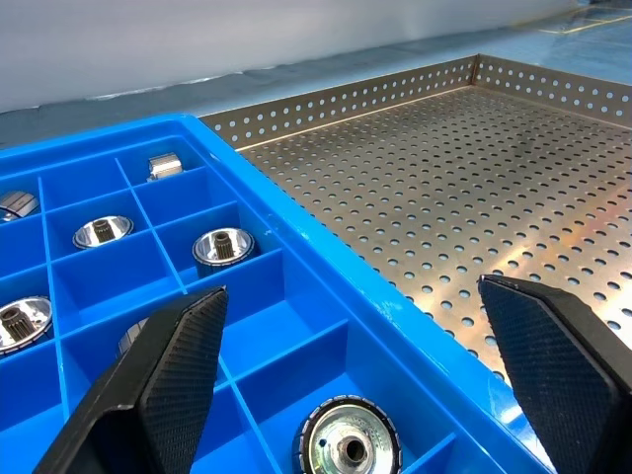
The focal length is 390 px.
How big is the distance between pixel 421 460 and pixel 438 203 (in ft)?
0.761

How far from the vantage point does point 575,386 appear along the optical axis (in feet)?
0.221

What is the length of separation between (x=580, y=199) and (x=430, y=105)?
22.8cm

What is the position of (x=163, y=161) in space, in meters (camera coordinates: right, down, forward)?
(-0.106, -0.054, 0.270)

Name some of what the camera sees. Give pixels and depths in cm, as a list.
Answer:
- rollers [348,452]: 12.8 cm

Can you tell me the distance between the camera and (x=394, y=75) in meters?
0.492

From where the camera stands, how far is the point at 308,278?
17.8cm

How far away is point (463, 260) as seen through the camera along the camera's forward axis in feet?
0.840

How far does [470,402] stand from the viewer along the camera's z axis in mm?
111

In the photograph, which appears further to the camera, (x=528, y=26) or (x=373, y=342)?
(x=528, y=26)

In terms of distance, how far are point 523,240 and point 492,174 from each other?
0.317 ft

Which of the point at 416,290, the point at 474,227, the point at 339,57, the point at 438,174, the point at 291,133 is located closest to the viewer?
the point at 416,290

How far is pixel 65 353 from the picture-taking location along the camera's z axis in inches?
5.80

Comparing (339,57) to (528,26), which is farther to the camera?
(528,26)

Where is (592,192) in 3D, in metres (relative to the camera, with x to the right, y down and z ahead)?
(0.232, -0.039, 0.325)

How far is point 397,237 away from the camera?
27.4 centimetres

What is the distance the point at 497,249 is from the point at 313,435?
193 mm

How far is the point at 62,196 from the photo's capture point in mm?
257
